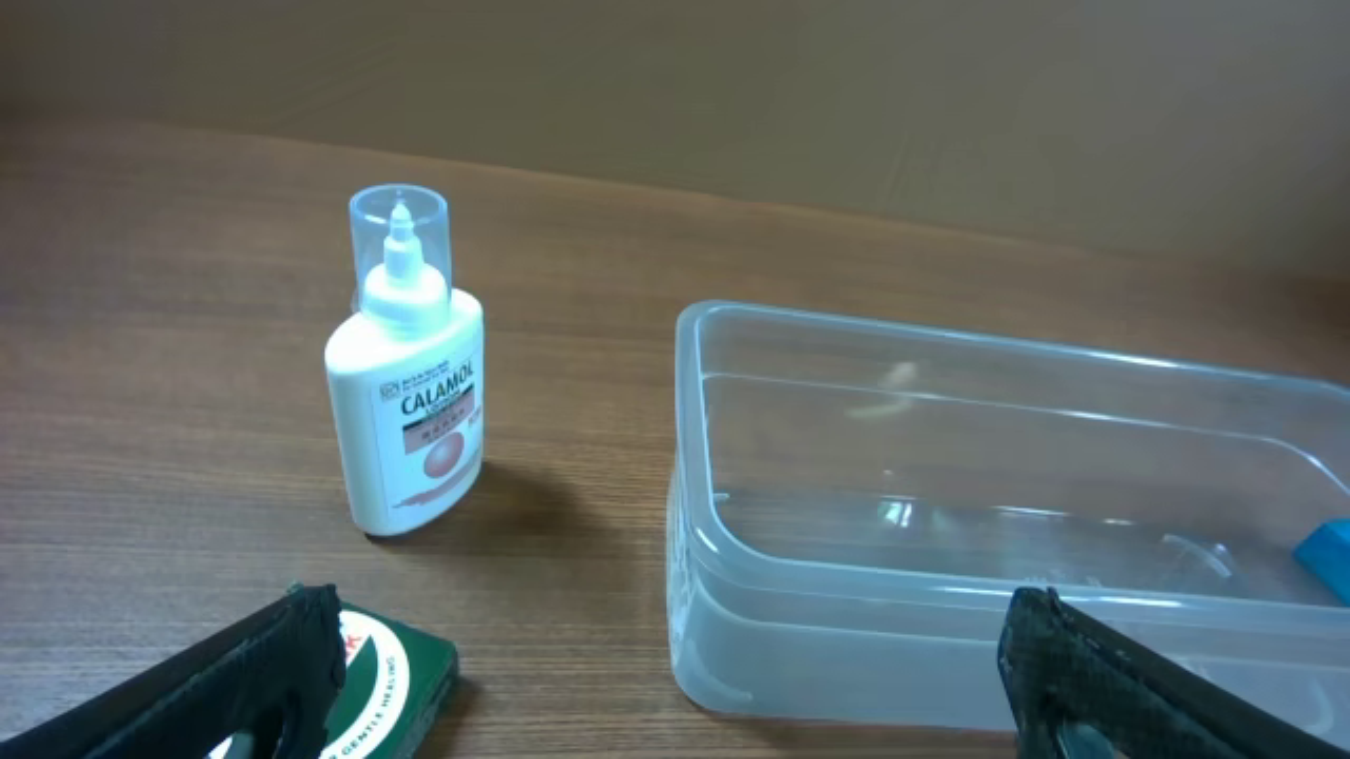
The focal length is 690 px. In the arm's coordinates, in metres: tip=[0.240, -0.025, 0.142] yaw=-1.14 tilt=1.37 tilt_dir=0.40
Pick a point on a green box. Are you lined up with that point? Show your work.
Green box: pixel (391, 686)
Going straight down, the gripper lands: below the picture
Gap right in the picture ~ -0.067 m
Gap up in the picture ~ 0.052 m
Picture right, in the arm's axes = (cos(yaw), sin(yaw)) = (cos(-1.14), sin(-1.14)) = (0.418, -0.909)
Picture up, in the arm's axes = (-sin(yaw), cos(yaw)) = (0.909, 0.418)
Move = gap right * picture right + gap up * picture up = -0.067 * (0.418, -0.909) + 0.052 * (0.909, 0.418) = (0.019, 0.083) m
New position = tip + move = (0.240, -0.025) + (0.019, 0.083) = (0.259, 0.058) m
Distance to move = sqrt(0.019**2 + 0.083**2) = 0.085 m
Lined up (within 0.02 m)? 0.085 >= 0.02, so no
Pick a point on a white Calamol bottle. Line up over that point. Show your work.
White Calamol bottle: pixel (408, 391)
Going straight down, the gripper lands: below the picture
Gap right in the picture ~ -0.081 m
Gap up in the picture ~ 0.128 m
Picture right, in the arm's axes = (cos(yaw), sin(yaw)) = (cos(-1.14), sin(-1.14)) = (0.418, -0.909)
Picture up, in the arm's axes = (-sin(yaw), cos(yaw)) = (0.909, 0.418)
Move = gap right * picture right + gap up * picture up = -0.081 * (0.418, -0.909) + 0.128 * (0.909, 0.418) = (0.082, 0.127) m
New position = tip + move = (0.240, -0.025) + (0.082, 0.127) = (0.322, 0.102) m
Distance to move = sqrt(0.082**2 + 0.127**2) = 0.151 m
Already lined up (within 0.02 m)? 0.151 >= 0.02, so no
